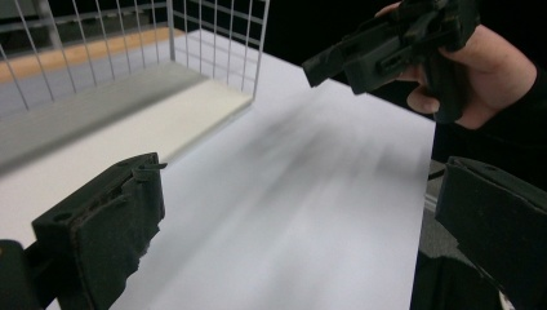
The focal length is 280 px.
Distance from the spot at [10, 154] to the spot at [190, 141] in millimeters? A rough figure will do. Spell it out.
One hundred fifty-four millimetres
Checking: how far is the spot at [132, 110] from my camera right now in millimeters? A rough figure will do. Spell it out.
Three hundred twenty-three millimetres
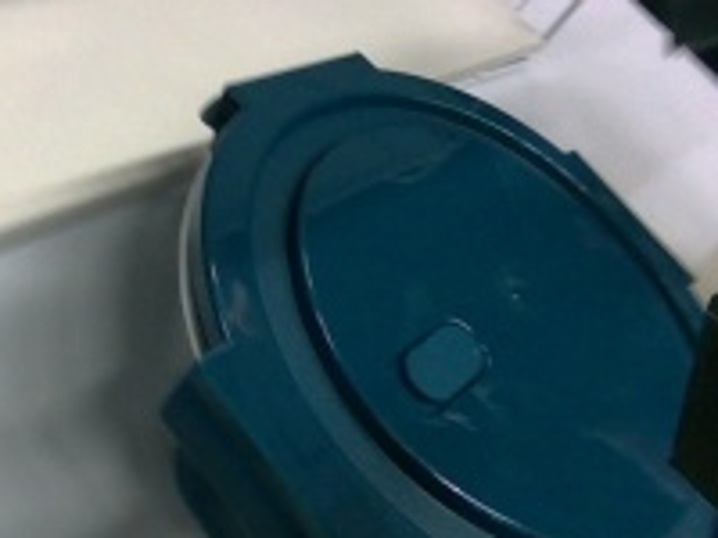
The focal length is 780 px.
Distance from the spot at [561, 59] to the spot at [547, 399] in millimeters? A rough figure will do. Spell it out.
Three hundred twenty-two millimetres
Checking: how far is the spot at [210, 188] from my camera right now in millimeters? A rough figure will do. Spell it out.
One hundred fifty millimetres
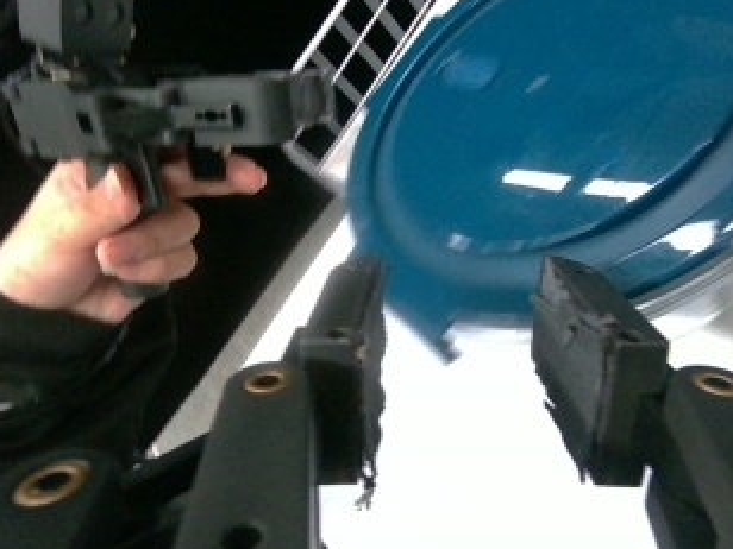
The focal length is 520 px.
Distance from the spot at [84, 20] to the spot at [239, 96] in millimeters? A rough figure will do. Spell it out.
Ninety-seven millimetres
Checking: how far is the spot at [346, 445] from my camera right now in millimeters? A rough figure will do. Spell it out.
Seventy-four millimetres
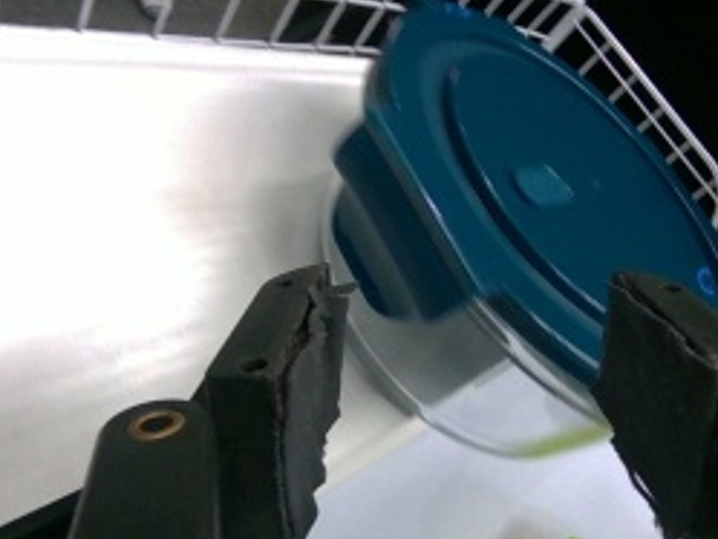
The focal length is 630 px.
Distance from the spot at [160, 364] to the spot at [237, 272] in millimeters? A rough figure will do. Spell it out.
Ninety millimetres
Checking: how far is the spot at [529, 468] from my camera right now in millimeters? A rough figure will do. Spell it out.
Four hundred eighty-six millimetres
